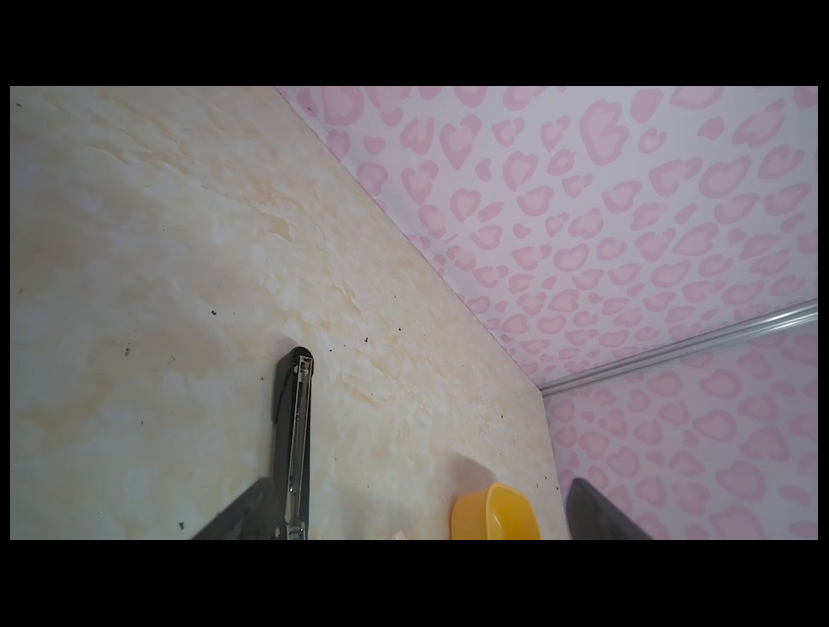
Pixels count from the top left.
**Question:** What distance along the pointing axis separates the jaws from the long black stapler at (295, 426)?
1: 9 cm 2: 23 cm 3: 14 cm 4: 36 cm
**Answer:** 3

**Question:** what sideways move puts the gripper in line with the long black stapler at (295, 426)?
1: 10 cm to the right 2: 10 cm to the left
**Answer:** 2

